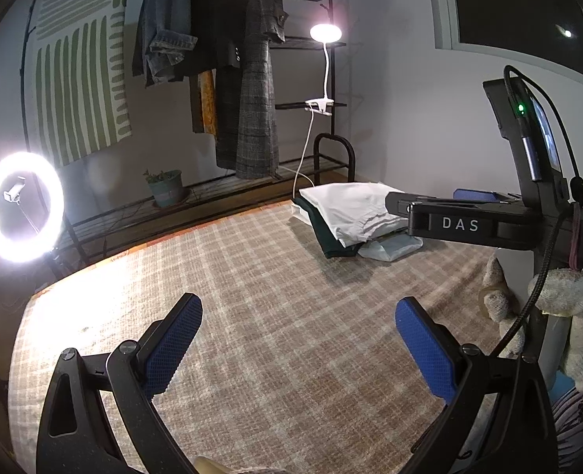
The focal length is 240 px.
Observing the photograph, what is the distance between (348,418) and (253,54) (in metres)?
0.89

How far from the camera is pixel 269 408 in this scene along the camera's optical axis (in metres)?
0.22

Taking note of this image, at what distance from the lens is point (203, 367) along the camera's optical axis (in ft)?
0.87

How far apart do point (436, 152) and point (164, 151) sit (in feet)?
5.11

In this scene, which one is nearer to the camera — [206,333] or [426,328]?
[426,328]

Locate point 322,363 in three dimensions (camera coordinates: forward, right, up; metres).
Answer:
(0.269, 0.037, -0.156)

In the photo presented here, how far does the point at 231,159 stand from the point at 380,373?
40.55 inches

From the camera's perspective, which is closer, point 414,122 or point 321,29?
point 321,29

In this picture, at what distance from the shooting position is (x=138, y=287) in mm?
394

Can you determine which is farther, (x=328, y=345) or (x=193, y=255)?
(x=193, y=255)

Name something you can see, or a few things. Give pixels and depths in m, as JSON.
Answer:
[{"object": "bare plaid cover", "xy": [280, 335], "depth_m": 0.310}]

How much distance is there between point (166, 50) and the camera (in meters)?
0.48

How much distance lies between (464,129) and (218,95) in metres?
1.09

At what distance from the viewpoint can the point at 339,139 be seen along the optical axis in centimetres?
114.4

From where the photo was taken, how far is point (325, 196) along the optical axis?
1.640 feet

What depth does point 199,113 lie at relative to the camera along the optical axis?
2.728ft

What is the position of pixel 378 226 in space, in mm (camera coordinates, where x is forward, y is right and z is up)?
(432, 163, 20)

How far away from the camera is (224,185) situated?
41.54 inches
